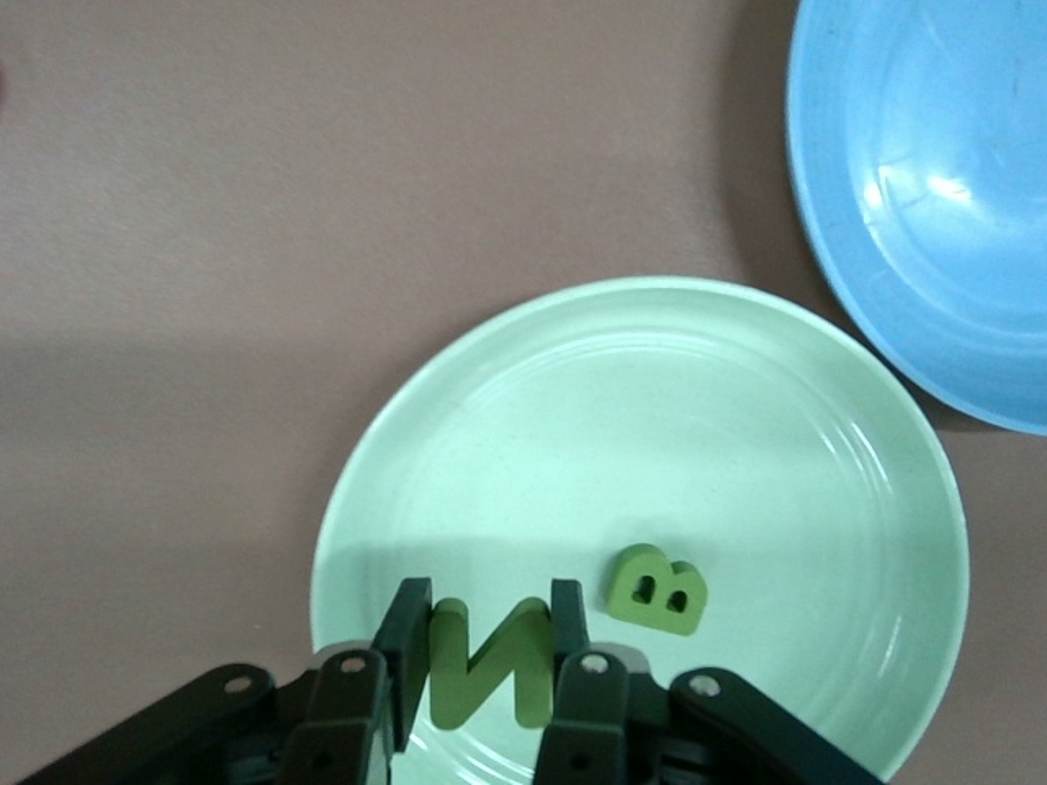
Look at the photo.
The camera depth at the green plate at (696,417) is 20 centimetres.
In reality, the green letter at (660,596) is 3 centimetres wide.
Going straight from the blue plate at (918,97) to the green letter at (660,596) covers 17 centimetres.
